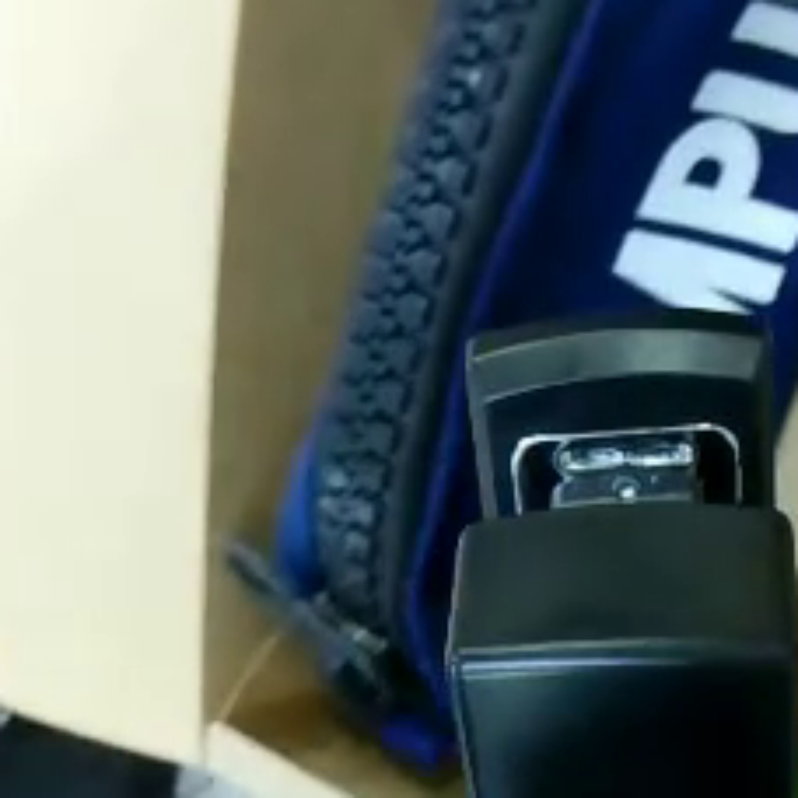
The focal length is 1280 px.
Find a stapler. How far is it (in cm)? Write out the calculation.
Pixel: (624, 708)
Opposite edges: (470, 771), (796, 771)
Span in the image = 796 - 470 = 326 px
Physical span ≈ 2.6 cm
Depth = focal length · physical span / span in the image = 1280 · 2.6 / 326 = 10.2 cm
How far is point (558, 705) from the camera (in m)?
0.097
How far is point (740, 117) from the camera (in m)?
0.236
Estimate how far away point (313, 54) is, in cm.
26.8
